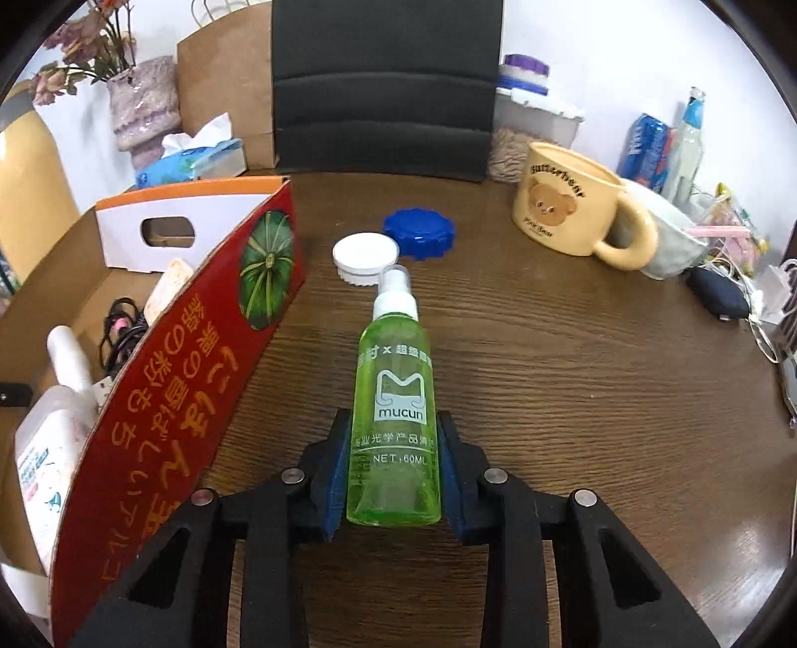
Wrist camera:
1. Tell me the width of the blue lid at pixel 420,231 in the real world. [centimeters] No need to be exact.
5 centimeters
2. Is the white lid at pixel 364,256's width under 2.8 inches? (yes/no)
yes
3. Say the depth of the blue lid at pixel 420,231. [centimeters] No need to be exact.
20 centimeters
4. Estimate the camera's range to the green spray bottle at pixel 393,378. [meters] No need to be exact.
0.11 meters
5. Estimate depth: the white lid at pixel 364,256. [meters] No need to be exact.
0.18 meters
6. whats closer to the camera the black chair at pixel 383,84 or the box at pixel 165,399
the box
